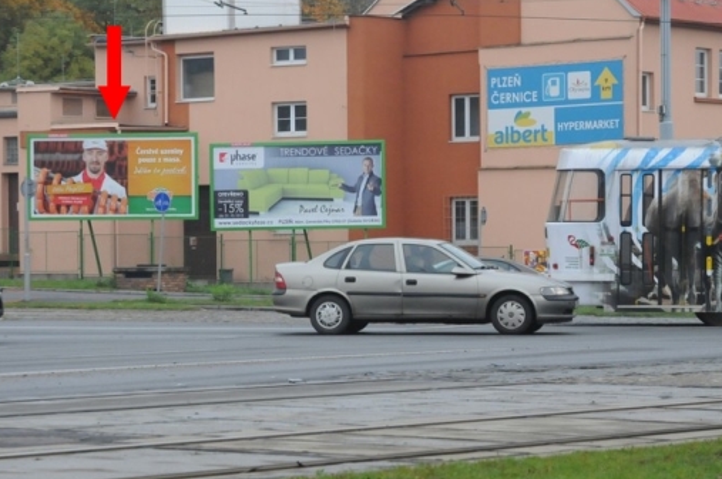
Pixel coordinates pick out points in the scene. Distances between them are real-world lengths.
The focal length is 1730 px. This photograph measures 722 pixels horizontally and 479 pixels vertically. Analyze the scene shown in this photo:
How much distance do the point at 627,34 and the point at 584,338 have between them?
76.6ft

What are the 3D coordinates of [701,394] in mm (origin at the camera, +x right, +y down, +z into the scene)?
(3236, 1469, 16469)

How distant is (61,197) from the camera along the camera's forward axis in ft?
170

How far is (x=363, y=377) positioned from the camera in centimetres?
1902

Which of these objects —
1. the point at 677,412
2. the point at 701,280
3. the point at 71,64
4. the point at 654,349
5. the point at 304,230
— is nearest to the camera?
the point at 677,412

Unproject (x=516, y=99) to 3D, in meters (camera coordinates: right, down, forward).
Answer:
(4.50, -4.06, 50.18)

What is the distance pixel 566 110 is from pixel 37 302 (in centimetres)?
1619

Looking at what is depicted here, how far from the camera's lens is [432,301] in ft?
88.9

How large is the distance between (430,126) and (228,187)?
25.0 feet

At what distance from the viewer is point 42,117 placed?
5750 centimetres

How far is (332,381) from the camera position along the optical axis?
18.5m

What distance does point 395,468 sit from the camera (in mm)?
10464

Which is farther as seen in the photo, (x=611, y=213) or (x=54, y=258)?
(x=54, y=258)

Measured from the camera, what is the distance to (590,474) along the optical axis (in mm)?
9977

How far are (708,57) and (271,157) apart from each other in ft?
43.0

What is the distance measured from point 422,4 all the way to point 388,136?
426 centimetres

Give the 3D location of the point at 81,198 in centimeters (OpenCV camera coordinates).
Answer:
(-838, -122, 5182)

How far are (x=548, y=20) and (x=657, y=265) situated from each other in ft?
65.8

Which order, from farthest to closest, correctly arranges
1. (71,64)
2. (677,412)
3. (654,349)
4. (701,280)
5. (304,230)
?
1. (71,64)
2. (304,230)
3. (701,280)
4. (654,349)
5. (677,412)

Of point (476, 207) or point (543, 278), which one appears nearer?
point (543, 278)

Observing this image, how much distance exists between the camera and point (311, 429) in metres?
13.3

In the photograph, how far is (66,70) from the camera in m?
75.7
